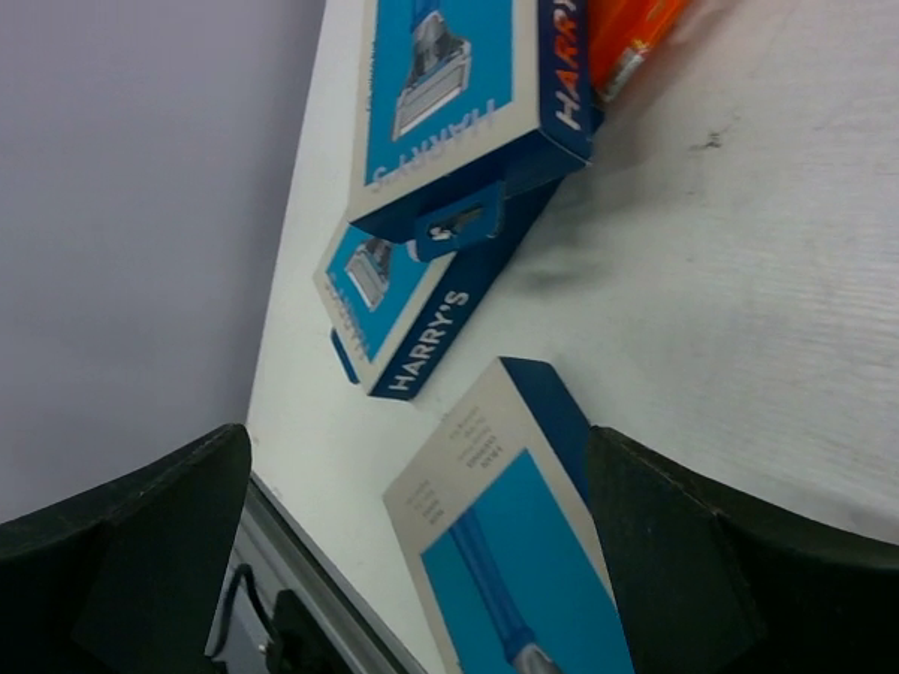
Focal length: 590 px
Moving the blue box seen at (398, 307) over to the orange pack seen at (627, 29) requires a horizontal shift in the frame to the right.
In image terms, the vertical direction the blue box seen at (398, 307) must move to reach the orange pack seen at (627, 29) is up.
